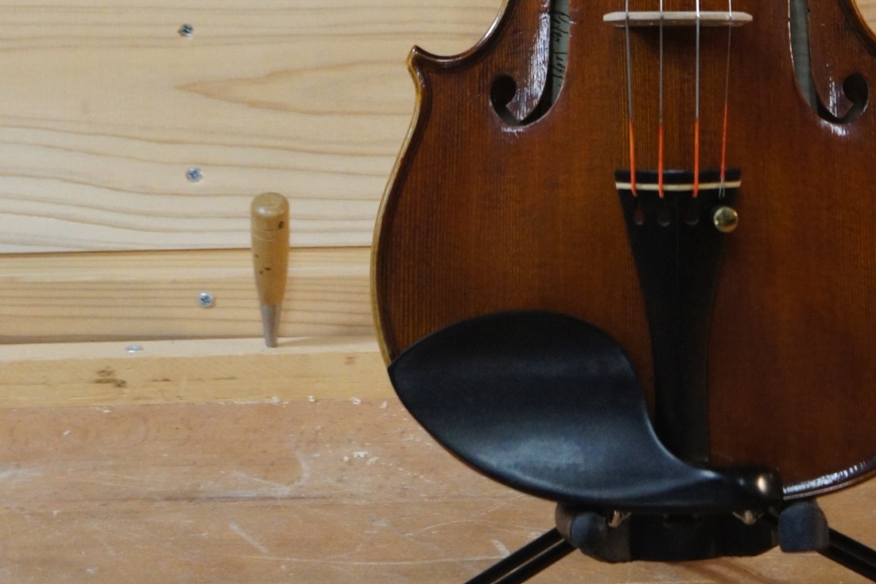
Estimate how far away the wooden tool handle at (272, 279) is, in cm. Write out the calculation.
Edges: (272, 192), (271, 348)
True span ≈ 6.3 cm
Apparent span = √((272 - 271)² + (348 - 192)²) = 156 px
Focal length ≈ 4630 px
Distance = focal length × true span / apparent span = 4630 × 6.3 / 156 = 187.0 cm
